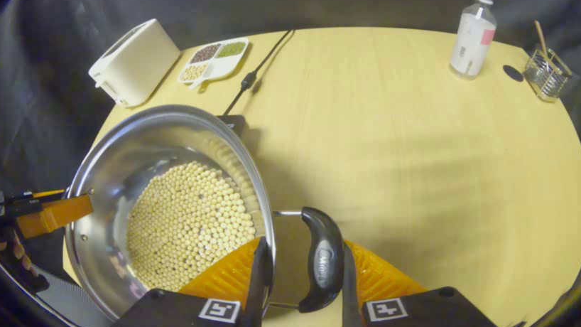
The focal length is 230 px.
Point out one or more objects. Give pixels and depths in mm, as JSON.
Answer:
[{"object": "toaster", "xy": [134, 62], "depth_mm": 378}, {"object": "bottle", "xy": [473, 37], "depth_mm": 218}]

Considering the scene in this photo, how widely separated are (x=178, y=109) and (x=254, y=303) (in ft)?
0.611

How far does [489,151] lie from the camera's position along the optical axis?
0.792ft

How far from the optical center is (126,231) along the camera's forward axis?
0.740 feet

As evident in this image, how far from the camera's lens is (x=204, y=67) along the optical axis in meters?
0.432

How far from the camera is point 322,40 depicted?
42.1 cm

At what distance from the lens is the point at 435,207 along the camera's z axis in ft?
0.777

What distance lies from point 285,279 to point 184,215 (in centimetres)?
13.9

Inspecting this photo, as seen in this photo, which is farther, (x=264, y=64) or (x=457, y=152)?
(x=264, y=64)

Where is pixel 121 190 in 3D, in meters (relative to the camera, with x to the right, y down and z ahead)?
(-0.215, 0.044, 0.230)

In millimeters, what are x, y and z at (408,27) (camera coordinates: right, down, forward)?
(278, -361, 391)

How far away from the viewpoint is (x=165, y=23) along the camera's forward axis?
0.440 m

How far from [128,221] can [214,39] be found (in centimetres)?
53.4

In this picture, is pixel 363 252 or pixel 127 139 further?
pixel 127 139

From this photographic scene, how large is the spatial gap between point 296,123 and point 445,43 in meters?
0.408

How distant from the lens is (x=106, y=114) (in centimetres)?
47.1

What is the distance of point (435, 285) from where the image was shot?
0.636ft

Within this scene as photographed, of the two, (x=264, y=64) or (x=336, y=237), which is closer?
(x=336, y=237)
